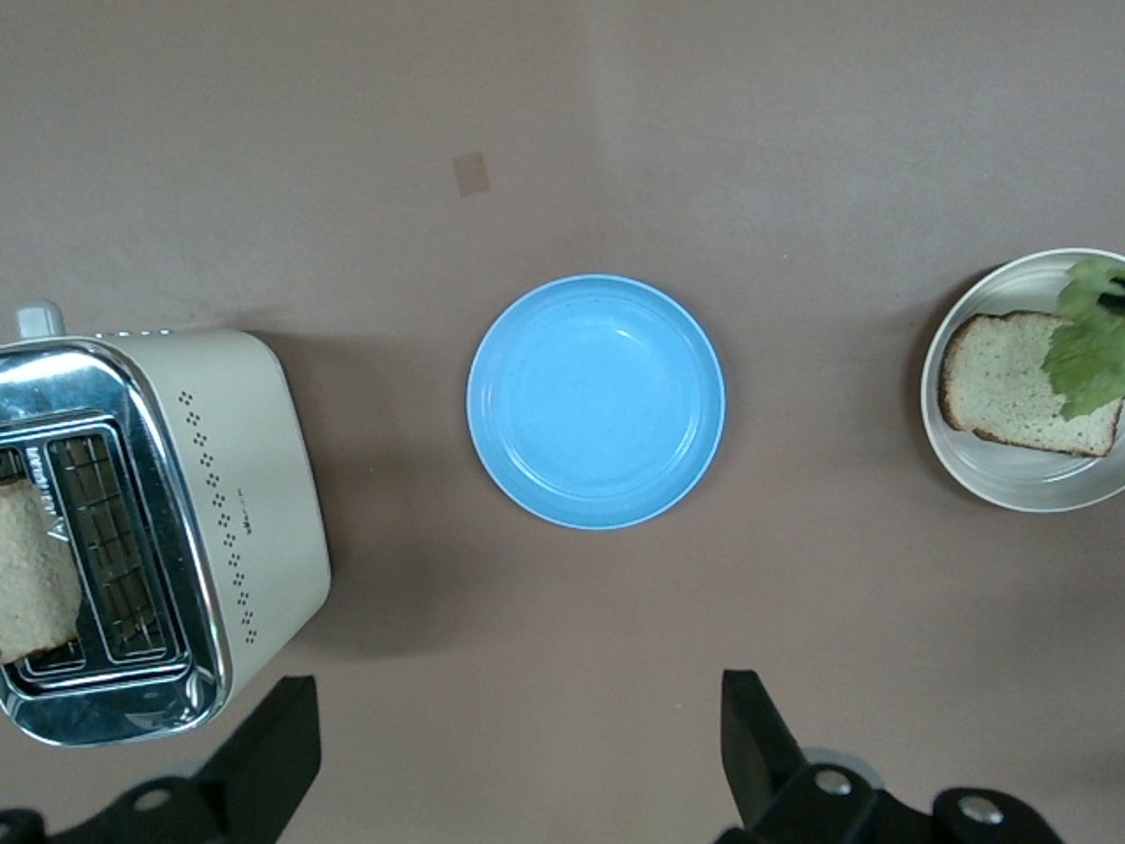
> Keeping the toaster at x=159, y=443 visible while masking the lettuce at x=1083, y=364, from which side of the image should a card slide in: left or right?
Right.
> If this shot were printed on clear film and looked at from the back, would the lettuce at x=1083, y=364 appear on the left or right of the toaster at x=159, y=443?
Left.
